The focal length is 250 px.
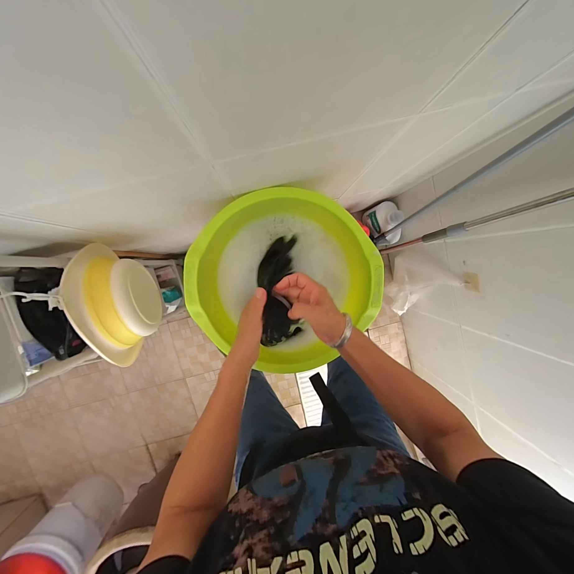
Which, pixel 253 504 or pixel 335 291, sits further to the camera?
pixel 335 291

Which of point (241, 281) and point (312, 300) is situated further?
point (241, 281)

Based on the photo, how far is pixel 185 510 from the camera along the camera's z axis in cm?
31.5

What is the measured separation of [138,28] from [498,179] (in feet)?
2.826

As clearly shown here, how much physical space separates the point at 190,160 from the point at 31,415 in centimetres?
172.4

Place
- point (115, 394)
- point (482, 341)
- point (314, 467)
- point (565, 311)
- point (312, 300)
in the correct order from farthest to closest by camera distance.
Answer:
point (115, 394) → point (482, 341) → point (565, 311) → point (312, 300) → point (314, 467)

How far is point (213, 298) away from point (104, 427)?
123.5 cm

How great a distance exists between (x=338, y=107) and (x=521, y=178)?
531 millimetres

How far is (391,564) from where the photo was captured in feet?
0.583

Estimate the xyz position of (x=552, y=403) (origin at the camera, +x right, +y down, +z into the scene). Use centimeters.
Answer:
(66.3, 29.1, 61.4)

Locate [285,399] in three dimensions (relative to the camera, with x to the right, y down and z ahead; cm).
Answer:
(-0.9, 60.2, 132.1)

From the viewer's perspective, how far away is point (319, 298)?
40.3 centimetres

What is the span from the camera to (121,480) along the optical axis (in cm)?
131.2

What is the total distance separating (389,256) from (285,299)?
917mm

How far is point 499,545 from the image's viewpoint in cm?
23.9

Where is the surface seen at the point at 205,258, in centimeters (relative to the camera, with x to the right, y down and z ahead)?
(-17.5, -6.2, 52.7)

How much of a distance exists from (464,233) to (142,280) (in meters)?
0.994

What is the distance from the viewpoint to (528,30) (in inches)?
9.12

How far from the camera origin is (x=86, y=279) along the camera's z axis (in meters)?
0.485

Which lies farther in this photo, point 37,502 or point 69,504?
point 37,502

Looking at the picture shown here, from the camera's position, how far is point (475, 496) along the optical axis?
0.857ft

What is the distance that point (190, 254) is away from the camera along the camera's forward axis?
0.510m

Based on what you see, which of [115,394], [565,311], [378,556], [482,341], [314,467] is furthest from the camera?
[115,394]
